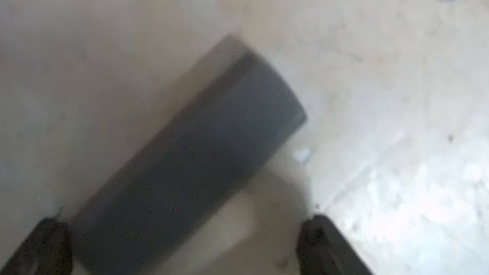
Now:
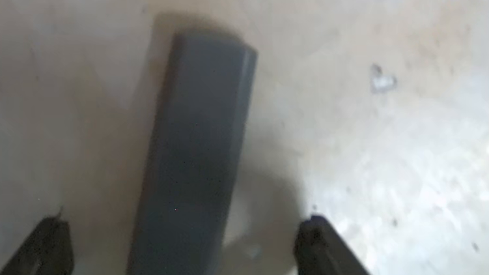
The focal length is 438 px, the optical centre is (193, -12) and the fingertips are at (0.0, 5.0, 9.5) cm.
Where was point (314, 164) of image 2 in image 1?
[372, 70]
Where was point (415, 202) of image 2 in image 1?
[473, 119]
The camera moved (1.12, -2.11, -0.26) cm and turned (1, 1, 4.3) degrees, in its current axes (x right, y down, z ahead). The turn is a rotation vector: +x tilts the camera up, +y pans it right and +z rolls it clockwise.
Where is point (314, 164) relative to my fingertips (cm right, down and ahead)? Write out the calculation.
Match in image 1: (372, 70)
Lens distortion: small
With the camera's turn undone = (372, 70) rotated by (-1, -1, -4.3) degrees = (370, 64)
Shift in y = 64 − 164 = -100 px
Pixels from centre = 64 − (-12) = 76 px
Depth = (focal length × move down − pixels from centre × move ahead) ÷ shift = (438 × (-2.11) − 76 × (-0.26)) ÷ (-100) = (-924.18 − (-19.76)) ÷ (-100) = -904.42 ÷ (-100) = 9.0 cm
Right of the camera ≈ 2.5 cm
Down from the camera ≈ 3.4 cm
Offset = (right, down, depth) − fingertips = (2.5, 3.4, 9.0) − (0.0, 5.0, 9.5) = (2.5, -1.6, -0.5) cm
Between the fingers? maybe
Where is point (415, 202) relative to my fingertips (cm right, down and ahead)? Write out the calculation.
Match in image 1: (473, 119)
Lens distortion: small
With the camera's turn undone = (473, 119) rotated by (-1, -1, -4.3) degrees = (473, 105)
Shift in y = 105 − 202 = -97 px
Pixels from centre = 105 − (-12) = 117 px
Depth = (focal length × move down − pixels from centre × move ahead) ÷ shift = (438 × (-2.11) − 117 × (-0.26)) ÷ (-97) = (-924.18 − (-30.42)) ÷ (-97) = -893.76 ÷ (-97) = 9.2 cm
Right of the camera ≈ 4.7 cm
Down from the camera ≈ 4.2 cm
Offset = (right, down, depth) − fingertips = (4.7, 4.2, 9.2) − (0.0, 5.0, 9.5) = (4.7, -0.8, -0.3) cm
Between the fingers? maybe
